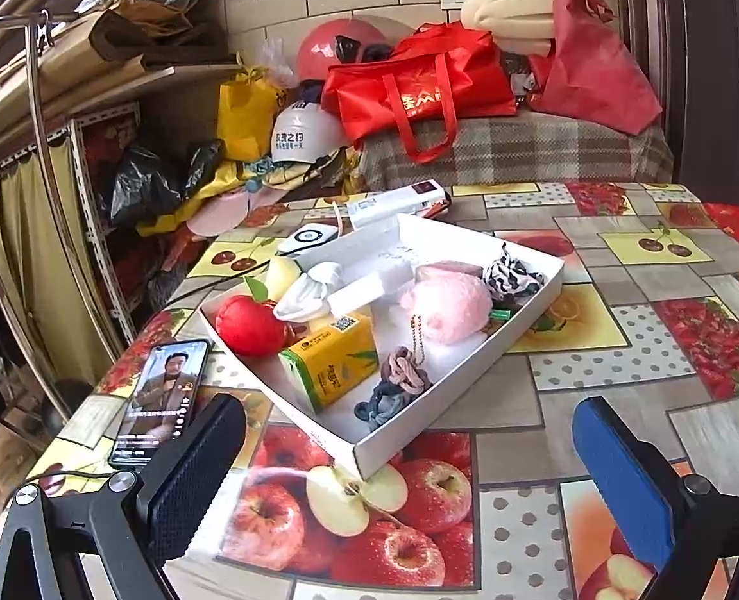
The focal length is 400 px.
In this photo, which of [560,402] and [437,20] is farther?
[437,20]

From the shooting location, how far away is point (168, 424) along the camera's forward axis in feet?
0.942

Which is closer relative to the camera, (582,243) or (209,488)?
(209,488)

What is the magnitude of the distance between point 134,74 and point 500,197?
787 millimetres

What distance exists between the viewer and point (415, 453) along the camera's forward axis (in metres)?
0.256

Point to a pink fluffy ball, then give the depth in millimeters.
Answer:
[453,309], 298 millimeters

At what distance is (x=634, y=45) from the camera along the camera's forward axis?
70.3 cm

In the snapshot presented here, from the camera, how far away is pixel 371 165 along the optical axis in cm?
85.2

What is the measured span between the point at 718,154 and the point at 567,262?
27.08 inches

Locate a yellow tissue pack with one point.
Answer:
[329,361]

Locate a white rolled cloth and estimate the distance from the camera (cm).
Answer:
(308, 290), 33.8 cm

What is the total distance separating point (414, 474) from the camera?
0.242 meters

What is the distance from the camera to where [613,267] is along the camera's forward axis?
0.423m

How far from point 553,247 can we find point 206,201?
89.5cm

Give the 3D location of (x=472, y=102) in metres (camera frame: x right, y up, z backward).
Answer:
(0.208, 0.413, -0.733)

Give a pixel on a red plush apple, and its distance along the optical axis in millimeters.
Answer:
(247,325), 328 millimeters

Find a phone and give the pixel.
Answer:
(161, 402)

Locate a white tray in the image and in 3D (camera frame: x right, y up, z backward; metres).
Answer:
[533,301], at (0.143, -0.002, -0.326)

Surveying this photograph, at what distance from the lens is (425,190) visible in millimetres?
579

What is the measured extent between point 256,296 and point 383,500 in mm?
213

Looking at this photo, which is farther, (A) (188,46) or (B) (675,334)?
(A) (188,46)

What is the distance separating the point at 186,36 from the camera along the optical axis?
2.698ft

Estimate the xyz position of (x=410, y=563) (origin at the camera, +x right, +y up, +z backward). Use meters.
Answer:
(0.020, -0.150, -0.189)
